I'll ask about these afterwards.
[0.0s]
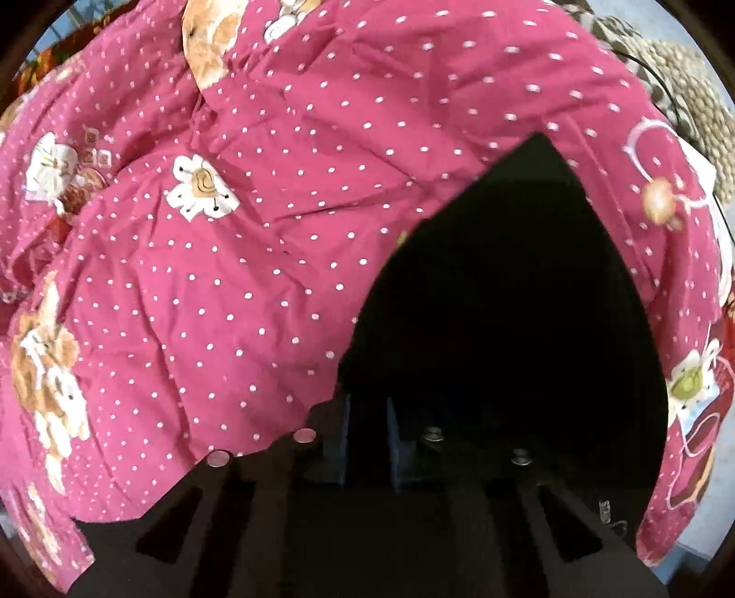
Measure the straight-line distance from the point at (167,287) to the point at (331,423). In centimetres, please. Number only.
13.2
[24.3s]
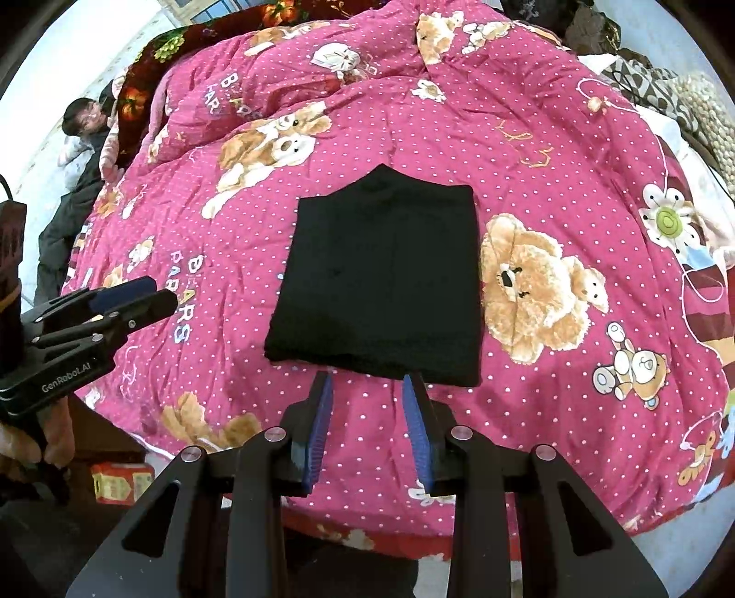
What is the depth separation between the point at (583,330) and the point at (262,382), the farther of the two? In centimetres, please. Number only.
7.0
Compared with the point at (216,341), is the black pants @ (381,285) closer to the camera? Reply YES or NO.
YES.
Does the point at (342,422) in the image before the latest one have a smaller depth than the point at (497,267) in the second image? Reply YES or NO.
YES.
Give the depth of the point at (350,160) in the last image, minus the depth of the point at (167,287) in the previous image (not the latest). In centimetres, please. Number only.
19.6
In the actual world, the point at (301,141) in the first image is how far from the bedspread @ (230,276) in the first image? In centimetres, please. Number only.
10.0
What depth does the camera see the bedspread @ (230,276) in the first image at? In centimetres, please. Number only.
13.7
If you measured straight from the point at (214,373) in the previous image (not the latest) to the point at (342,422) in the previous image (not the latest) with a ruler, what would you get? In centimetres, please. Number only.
9.5
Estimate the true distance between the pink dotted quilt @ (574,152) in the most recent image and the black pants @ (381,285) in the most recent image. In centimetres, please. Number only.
32.3
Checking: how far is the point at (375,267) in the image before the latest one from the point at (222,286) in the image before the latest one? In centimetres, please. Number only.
8.3
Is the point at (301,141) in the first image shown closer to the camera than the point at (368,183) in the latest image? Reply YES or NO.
YES.
